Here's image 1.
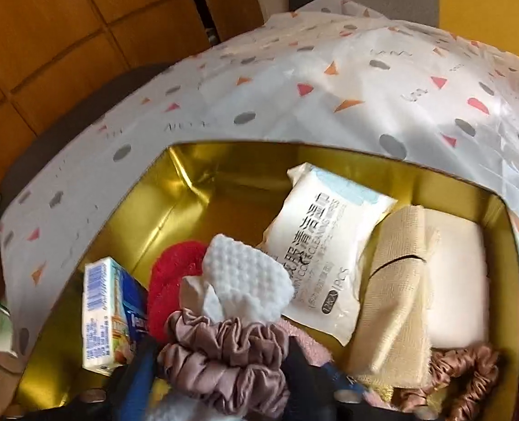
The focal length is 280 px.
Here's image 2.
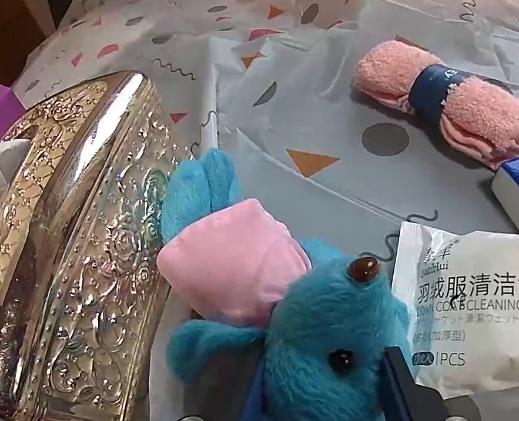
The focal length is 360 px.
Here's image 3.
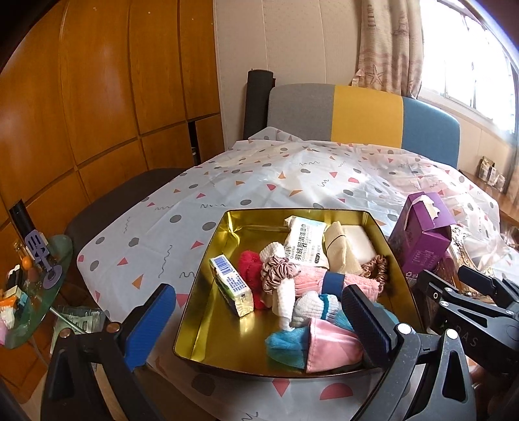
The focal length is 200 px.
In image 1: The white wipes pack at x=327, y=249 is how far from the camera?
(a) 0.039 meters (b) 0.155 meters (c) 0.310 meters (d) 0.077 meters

b

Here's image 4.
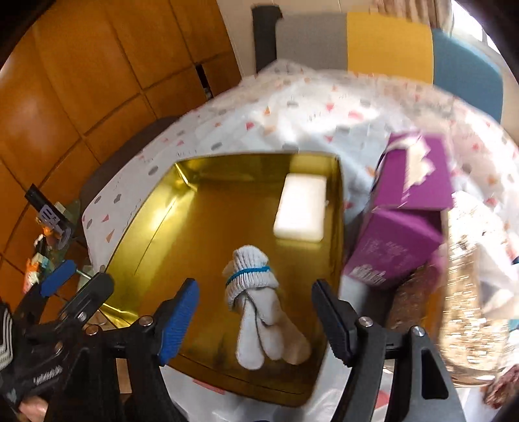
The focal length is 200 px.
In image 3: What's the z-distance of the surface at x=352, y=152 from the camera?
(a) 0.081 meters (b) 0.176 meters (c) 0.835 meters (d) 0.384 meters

c

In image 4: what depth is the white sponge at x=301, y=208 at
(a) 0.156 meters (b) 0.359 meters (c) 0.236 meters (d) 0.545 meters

c

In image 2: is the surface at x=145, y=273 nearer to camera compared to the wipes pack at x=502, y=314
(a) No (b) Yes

a

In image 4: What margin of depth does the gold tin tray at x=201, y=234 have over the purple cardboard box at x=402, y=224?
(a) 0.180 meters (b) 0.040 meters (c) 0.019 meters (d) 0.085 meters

a

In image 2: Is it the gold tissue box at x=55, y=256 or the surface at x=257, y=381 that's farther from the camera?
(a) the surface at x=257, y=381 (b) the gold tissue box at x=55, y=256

b

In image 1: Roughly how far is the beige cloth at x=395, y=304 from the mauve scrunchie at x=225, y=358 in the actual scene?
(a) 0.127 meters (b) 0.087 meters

b

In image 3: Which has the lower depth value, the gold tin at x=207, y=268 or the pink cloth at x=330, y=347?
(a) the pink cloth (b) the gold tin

a

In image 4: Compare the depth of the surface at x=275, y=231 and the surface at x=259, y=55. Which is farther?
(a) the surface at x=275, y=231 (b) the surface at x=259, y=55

b

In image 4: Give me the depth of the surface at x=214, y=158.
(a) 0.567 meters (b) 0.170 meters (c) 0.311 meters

c

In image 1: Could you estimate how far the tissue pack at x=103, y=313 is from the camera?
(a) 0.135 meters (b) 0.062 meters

a

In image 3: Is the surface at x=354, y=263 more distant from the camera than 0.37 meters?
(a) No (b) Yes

a

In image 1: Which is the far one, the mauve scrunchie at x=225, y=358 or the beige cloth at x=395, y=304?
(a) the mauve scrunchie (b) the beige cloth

b

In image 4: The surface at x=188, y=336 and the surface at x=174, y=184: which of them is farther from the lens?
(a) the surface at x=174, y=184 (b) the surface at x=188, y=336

a

